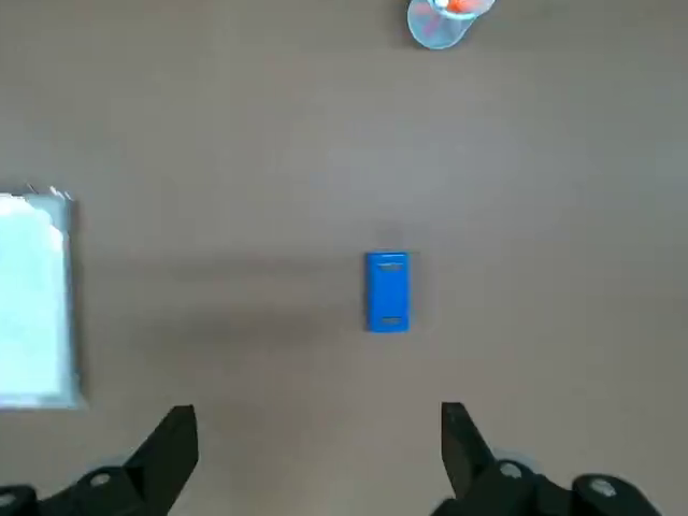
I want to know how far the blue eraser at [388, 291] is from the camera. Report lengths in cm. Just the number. 55.8
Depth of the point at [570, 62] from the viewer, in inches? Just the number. 21.9
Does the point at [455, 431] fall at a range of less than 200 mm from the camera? yes
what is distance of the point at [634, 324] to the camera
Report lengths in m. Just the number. 0.601
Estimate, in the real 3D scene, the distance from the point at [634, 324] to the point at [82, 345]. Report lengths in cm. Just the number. 79.8
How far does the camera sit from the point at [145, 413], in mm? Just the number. 603
